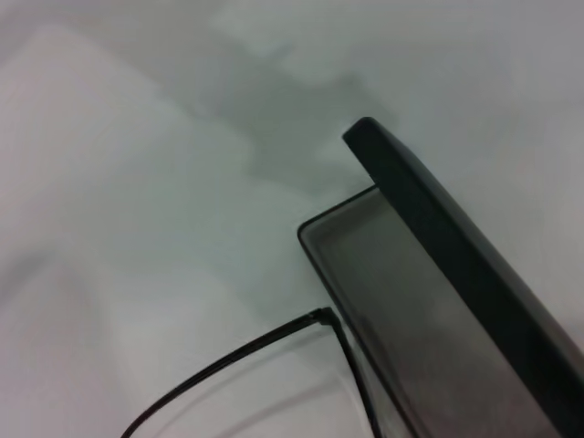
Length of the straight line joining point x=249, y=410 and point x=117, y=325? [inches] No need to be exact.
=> 3 inches.
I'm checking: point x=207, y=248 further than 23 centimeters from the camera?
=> Yes.
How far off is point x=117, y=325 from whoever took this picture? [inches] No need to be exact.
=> 12 inches.
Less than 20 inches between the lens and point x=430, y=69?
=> Yes.
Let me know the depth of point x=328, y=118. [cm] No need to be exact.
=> 33 centimeters.
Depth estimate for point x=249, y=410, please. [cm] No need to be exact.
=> 27 centimeters.
